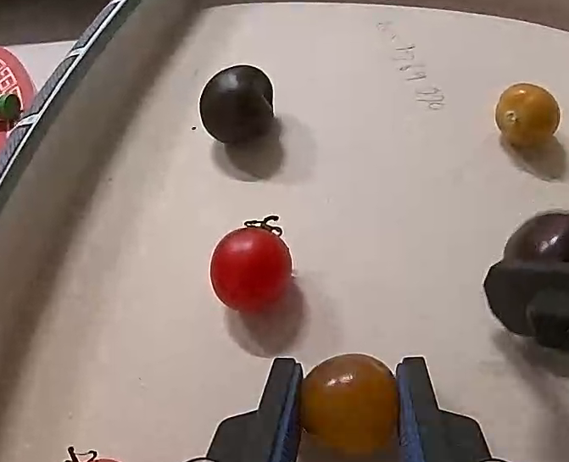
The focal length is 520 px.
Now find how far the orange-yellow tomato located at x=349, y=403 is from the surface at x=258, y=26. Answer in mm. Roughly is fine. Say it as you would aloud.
one hundred seventy-one millimetres
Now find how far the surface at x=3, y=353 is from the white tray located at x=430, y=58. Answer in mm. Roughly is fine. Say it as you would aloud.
one hundred eighty-five millimetres
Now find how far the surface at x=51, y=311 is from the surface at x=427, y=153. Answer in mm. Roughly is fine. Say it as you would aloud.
one hundred thirty-one millimetres
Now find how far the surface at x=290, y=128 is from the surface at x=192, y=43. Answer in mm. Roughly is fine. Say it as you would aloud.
seventy-four millimetres
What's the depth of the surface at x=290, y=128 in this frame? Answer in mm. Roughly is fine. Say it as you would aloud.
one hundred seventy-nine millimetres
